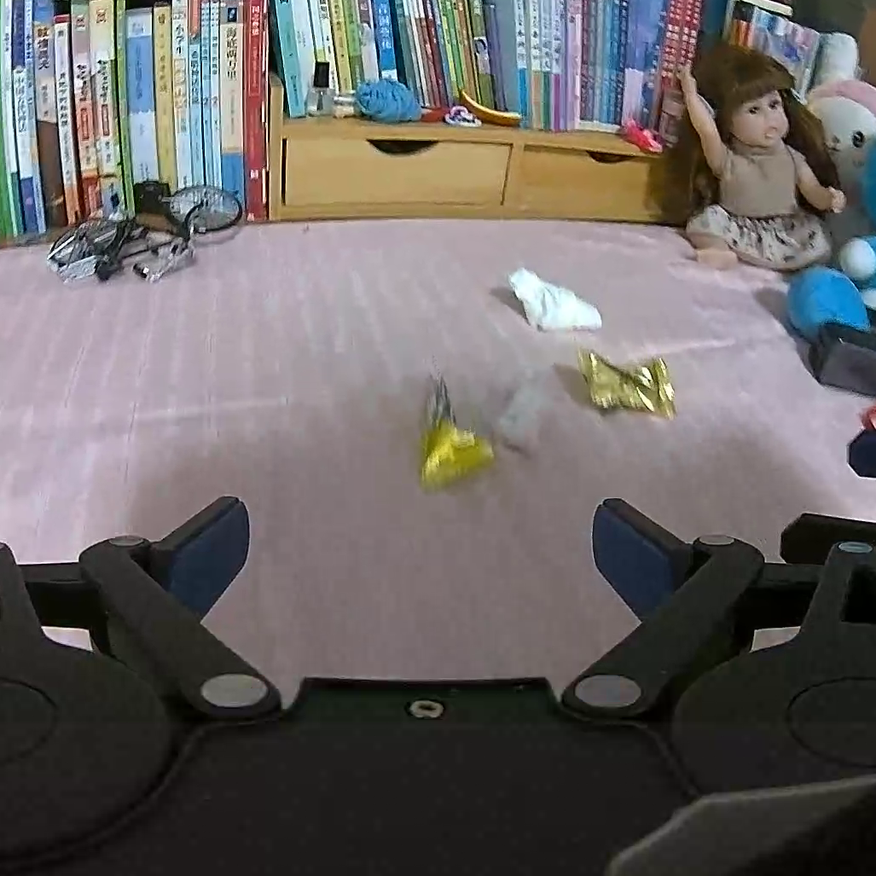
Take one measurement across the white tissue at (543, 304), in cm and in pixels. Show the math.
Real size ≈ 6.6 cm
Edges: (511, 289), (593, 329)
Size in pixels = sqrt((593 - 511)^2 + (329 - 289)^2) = 91 px
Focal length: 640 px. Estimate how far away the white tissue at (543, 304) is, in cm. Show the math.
Depth = focal length * real size / size in pixels = 640 * 6.6 / 91 = 46.4 cm
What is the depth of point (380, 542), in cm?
27.8
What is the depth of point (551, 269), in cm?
54.9
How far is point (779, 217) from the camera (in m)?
0.615
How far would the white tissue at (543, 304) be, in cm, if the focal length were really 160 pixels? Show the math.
Depth = focal length * real size / size in pixels = 160 * 6.6 / 91 = 11.6 cm
